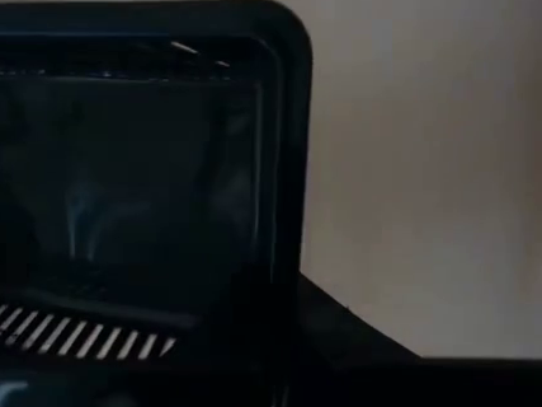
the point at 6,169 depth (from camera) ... 7.3 in
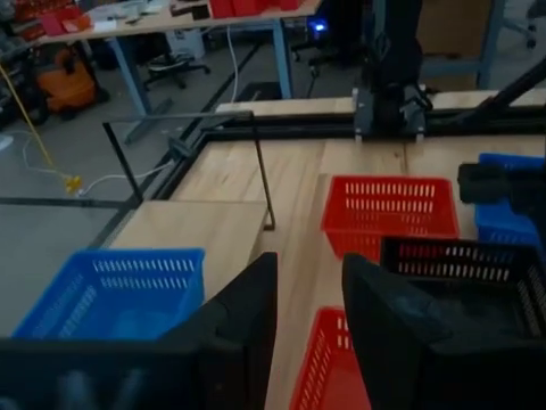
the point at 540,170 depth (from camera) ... 11.4 in
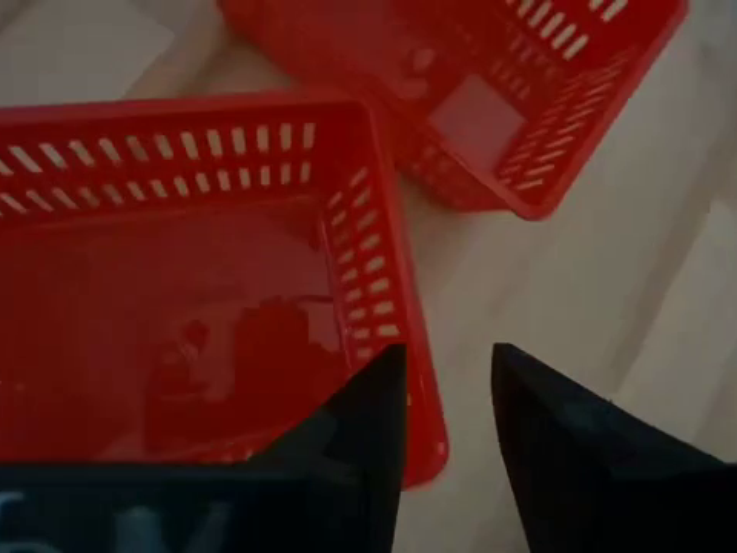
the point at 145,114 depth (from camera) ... 5.5 in
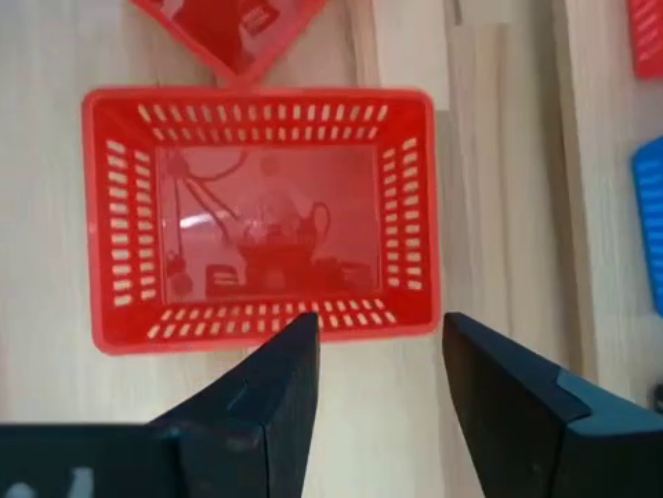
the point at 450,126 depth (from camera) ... 10.3 in
